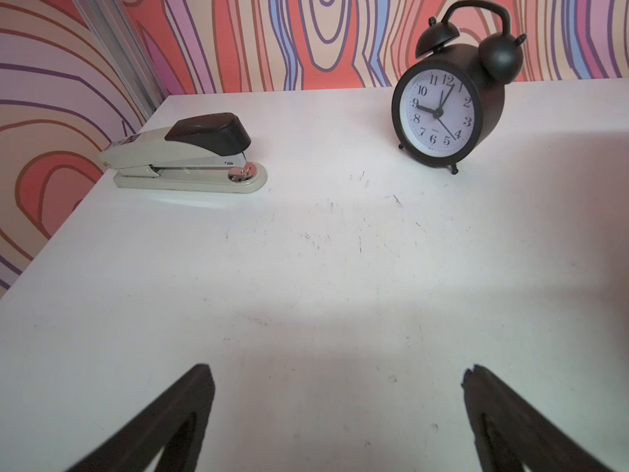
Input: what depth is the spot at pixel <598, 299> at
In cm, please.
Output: About 15.7 cm.
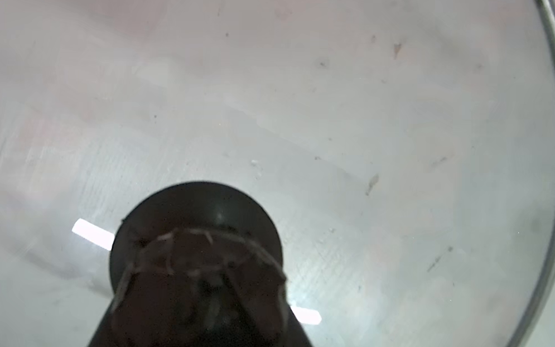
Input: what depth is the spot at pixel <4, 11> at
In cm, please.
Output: About 14.2 cm.
